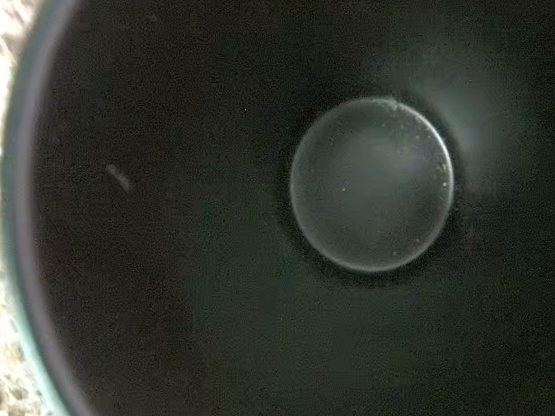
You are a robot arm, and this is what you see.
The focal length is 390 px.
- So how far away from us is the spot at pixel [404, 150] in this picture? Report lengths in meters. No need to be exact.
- 0.13 m
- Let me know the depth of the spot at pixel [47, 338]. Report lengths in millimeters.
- 54 mm
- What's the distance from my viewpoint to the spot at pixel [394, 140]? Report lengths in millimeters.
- 130 mm
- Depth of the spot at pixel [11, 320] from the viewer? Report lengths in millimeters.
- 246 mm
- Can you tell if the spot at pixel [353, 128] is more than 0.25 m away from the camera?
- no
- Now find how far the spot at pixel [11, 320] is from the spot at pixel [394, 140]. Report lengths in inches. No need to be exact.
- 9 in
